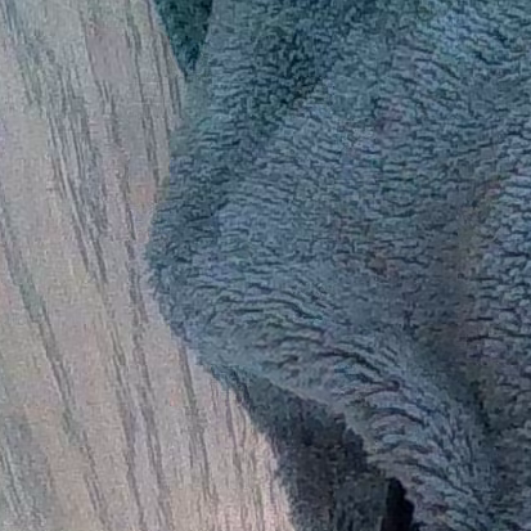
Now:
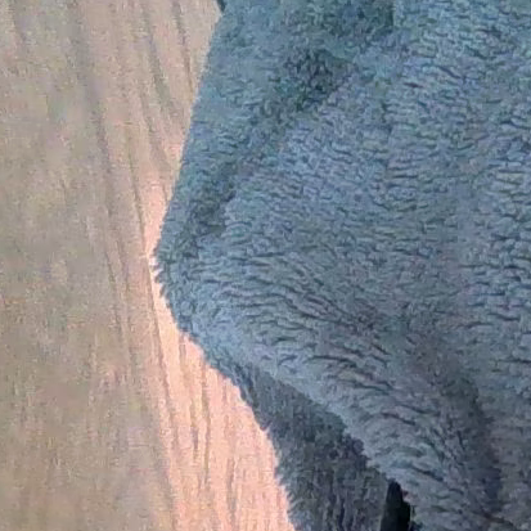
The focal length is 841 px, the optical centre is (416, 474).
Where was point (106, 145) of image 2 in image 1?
out of view
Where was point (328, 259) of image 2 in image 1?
moved
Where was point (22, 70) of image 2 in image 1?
out of view
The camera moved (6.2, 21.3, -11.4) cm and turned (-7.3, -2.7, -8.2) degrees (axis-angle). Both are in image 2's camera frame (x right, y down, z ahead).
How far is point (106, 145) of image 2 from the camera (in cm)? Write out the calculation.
Same point in image 1: out of view, so can't triangulate
Depth by eye: about 39.3 cm
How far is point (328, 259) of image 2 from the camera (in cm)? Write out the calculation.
Same point in image 1: it moved, so can't triangulate
Depth by eye: about 12.5 cm
